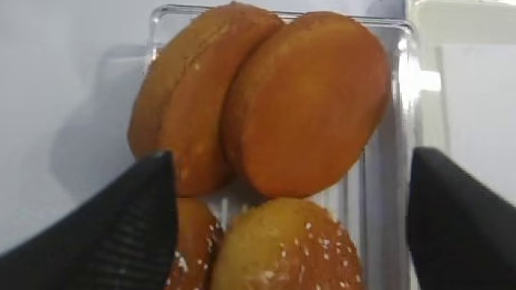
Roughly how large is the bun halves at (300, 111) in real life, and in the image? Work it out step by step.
Real size ≈ 9.1 cm
Edges: (255, 187), (354, 21)
Size in pixels = √((354 − 255)² + (187 − 21)²) = 193 px
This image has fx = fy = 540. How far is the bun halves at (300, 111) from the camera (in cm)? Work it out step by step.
Distance = focal length × real size ÷ size in pixels = 540 × 9.1 ÷ 193 = 25.5 cm
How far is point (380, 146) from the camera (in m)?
0.303
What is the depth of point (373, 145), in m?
0.304
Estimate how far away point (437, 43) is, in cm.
32.8
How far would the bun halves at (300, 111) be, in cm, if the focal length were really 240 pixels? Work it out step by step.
Distance = focal length × real size ÷ size in pixels = 240 × 9.1 ÷ 193 = 11.3 cm
